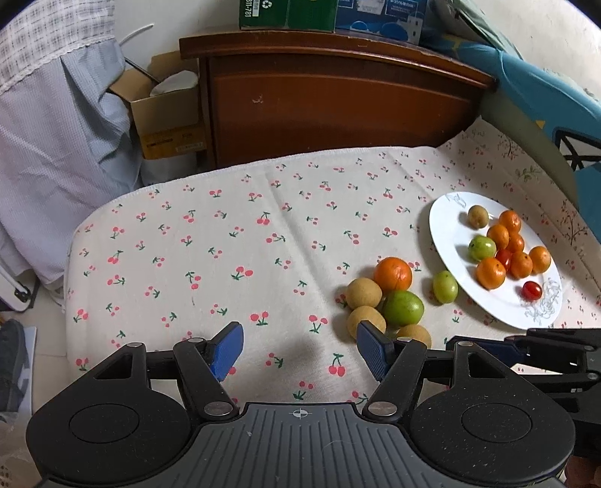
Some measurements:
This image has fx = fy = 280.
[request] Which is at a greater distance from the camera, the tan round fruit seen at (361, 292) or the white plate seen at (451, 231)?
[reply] The white plate, by depth.
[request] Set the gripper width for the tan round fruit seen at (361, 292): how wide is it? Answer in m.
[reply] Looks like 0.028m.
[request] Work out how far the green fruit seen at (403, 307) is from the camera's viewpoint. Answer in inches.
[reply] 7.8in or so.
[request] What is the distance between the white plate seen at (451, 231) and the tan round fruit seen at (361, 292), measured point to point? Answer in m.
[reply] That's roughly 0.158m.
